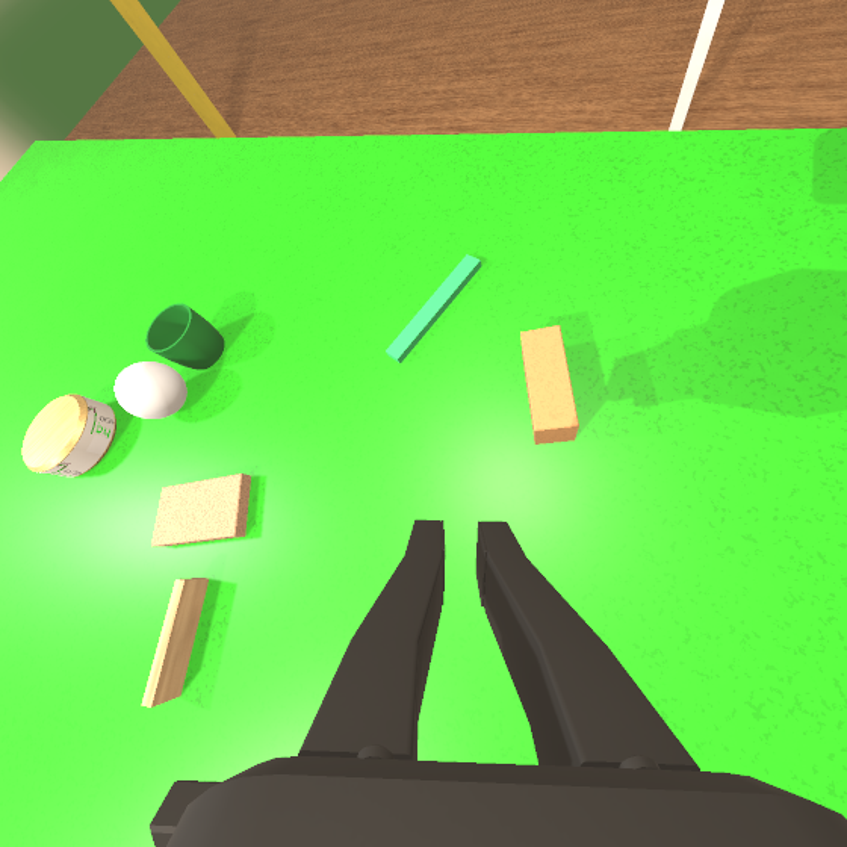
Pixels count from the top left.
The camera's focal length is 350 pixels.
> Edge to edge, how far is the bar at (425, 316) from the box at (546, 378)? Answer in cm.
8 cm
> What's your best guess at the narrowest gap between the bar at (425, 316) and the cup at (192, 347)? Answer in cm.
19 cm
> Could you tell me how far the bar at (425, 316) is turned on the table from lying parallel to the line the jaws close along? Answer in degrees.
50°
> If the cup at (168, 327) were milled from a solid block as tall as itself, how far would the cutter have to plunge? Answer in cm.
4 cm
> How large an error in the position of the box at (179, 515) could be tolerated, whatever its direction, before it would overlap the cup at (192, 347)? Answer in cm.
12 cm
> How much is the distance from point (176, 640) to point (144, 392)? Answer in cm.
21 cm
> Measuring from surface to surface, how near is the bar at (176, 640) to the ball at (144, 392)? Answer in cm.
16 cm
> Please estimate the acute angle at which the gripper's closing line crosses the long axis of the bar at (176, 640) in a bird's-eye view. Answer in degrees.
87°
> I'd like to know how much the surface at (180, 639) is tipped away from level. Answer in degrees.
90°
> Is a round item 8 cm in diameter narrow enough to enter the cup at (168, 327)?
nope
